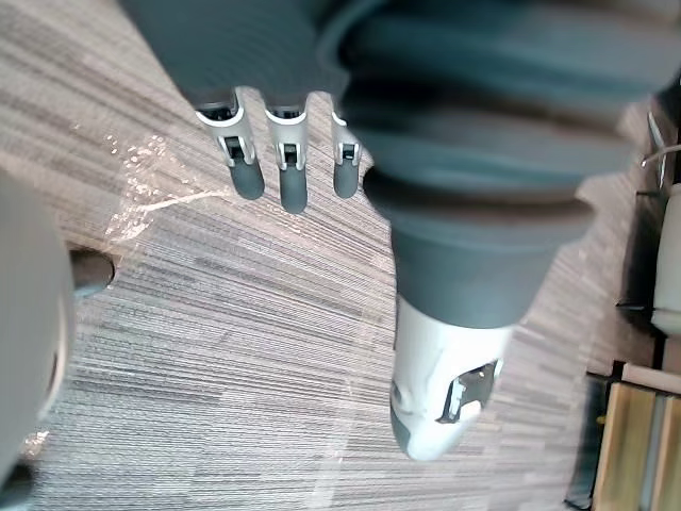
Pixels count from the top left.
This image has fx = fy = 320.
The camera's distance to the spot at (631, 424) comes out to 133.1 cm.
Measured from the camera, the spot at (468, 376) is 7.7 cm away.
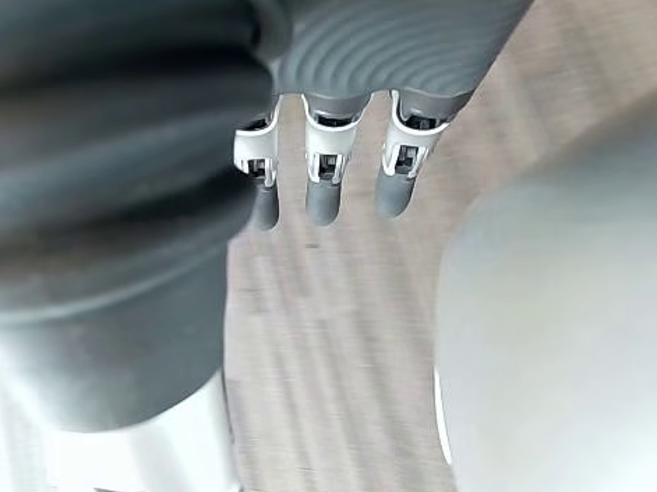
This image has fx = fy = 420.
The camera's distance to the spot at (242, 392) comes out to 73.0 cm.
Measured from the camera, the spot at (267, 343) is 71.4 cm away.
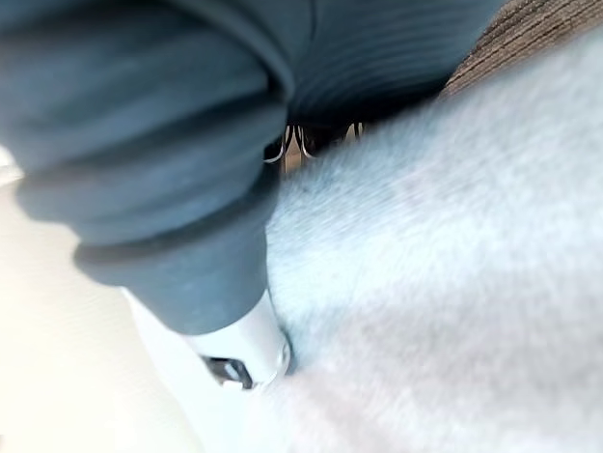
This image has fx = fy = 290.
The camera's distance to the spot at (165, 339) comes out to 9.3 cm.
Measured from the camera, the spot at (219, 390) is 11.0 cm away.
